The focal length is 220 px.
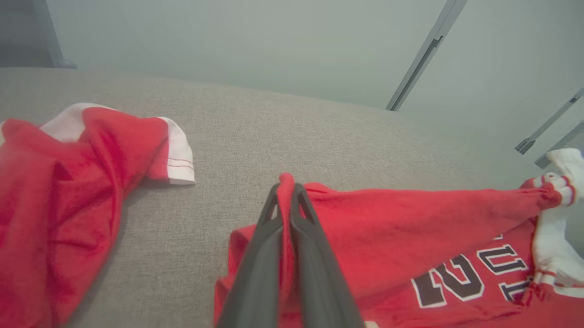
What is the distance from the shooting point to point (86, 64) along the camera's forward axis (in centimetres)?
51.7

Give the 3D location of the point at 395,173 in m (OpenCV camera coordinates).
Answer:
(0.126, 0.018, 0.272)

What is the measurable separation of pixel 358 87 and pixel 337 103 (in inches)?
15.12

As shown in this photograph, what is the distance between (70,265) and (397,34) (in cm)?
80.7

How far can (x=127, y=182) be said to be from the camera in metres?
0.141

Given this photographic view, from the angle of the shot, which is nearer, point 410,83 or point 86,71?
point 86,71

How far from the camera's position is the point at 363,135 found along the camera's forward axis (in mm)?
327

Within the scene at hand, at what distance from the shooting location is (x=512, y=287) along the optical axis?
187mm

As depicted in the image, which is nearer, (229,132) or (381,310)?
(381,310)

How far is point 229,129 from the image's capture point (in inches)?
10.03

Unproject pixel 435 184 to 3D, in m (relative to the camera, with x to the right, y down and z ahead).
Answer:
(0.179, 0.032, 0.277)

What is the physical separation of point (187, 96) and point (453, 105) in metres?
1.001

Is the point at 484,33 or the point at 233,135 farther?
the point at 484,33

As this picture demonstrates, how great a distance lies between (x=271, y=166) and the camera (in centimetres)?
22.5

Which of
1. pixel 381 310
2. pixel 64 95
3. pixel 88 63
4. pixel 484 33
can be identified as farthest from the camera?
pixel 484 33

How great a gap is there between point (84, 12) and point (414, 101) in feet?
3.253

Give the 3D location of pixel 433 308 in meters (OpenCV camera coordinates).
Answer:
(0.103, 0.107, 0.157)

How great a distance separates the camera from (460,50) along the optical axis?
0.730 meters

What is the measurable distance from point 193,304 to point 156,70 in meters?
0.604

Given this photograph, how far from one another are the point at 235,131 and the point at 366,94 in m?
0.639

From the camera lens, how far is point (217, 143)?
0.756 feet

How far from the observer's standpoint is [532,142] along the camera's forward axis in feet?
3.730

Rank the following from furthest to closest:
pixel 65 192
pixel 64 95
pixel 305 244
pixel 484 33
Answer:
pixel 484 33 → pixel 64 95 → pixel 65 192 → pixel 305 244
